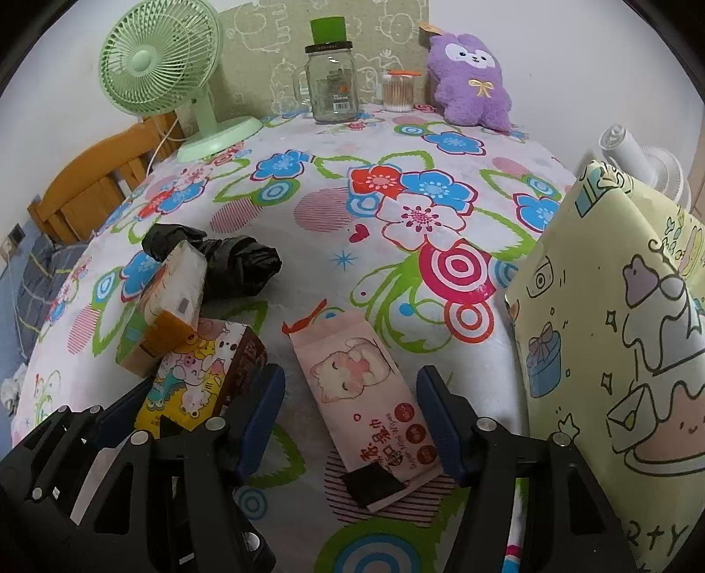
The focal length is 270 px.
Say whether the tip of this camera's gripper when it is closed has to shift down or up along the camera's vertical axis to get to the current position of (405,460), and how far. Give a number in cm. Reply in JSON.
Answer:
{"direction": "down", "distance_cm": 2.8}

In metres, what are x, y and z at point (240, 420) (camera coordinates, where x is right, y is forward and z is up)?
(-0.035, 0.076, -0.038)

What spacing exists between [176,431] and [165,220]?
9.86 inches

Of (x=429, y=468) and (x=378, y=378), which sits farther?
(x=378, y=378)

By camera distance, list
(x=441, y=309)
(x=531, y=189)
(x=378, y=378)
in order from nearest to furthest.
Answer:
(x=378, y=378)
(x=441, y=309)
(x=531, y=189)

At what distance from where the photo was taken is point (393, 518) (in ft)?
0.282

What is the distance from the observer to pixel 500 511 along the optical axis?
0.131 feet

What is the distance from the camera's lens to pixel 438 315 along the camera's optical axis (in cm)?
14.3

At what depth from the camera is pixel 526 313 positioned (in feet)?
0.353

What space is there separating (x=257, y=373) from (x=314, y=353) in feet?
0.102

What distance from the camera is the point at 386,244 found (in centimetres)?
17.8

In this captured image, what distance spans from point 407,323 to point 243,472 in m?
0.107

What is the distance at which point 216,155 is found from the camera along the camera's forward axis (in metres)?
0.345

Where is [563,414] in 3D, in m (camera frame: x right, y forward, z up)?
(0.076, 0.068, -0.040)

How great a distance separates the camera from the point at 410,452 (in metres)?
0.098

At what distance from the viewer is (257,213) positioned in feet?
0.714

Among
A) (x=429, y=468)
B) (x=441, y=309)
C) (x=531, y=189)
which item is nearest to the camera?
(x=429, y=468)

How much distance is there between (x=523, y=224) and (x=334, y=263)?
15.8 centimetres

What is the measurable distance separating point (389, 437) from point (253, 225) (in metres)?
0.187

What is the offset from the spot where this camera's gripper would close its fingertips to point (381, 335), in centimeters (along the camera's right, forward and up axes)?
(1.5, 1.0, 2.0)

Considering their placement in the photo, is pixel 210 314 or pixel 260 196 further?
pixel 260 196

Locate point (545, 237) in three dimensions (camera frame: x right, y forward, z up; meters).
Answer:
(0.081, 0.089, 0.027)

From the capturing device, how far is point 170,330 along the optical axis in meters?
0.106

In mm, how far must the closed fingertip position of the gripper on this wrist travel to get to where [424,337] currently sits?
42

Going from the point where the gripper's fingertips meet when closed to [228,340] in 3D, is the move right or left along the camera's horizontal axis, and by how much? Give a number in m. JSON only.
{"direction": "left", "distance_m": 0.057}

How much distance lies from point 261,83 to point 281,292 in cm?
51.1
